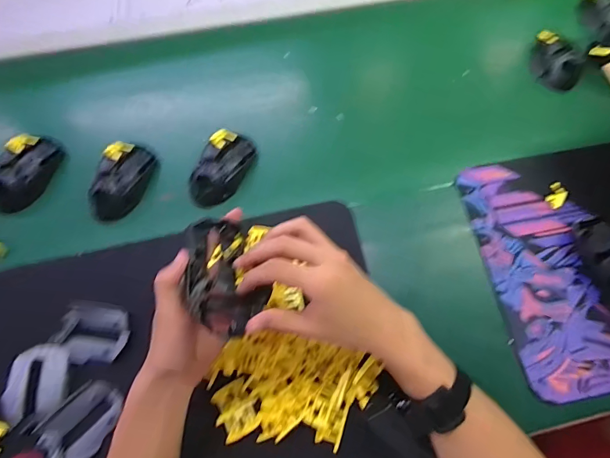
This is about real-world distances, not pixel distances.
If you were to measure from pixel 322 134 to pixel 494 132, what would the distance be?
0.31 m

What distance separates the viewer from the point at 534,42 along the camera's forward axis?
614 millimetres

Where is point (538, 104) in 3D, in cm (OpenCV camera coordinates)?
(40.2, -21.5, 61.8)

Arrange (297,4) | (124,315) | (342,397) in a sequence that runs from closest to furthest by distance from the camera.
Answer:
1. (342,397)
2. (124,315)
3. (297,4)

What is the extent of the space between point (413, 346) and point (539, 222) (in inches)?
10.31

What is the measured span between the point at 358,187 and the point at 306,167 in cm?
10.9

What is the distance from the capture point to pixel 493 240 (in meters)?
0.48

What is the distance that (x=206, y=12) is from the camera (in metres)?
0.74

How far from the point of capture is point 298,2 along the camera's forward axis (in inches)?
29.98

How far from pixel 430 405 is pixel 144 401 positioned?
0.26 m

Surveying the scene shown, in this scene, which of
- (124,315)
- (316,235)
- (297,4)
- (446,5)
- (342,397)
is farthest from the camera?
(297,4)

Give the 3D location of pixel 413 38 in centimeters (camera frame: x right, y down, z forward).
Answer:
(19.6, -34.2, 65.3)

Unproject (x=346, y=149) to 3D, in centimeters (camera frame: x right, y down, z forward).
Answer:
(8.0, -15.3, 71.7)

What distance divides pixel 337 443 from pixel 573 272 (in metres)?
0.34

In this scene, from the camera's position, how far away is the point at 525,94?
0.62m

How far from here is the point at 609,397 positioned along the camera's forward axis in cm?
41.4

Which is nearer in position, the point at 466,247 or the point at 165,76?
the point at 466,247

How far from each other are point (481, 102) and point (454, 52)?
4.01 inches

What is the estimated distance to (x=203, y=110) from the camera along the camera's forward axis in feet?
2.16

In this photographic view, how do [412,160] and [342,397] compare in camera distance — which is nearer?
[342,397]

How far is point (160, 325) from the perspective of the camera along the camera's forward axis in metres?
0.36

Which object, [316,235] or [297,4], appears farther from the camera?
[297,4]

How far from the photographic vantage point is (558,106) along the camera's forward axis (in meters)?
0.60
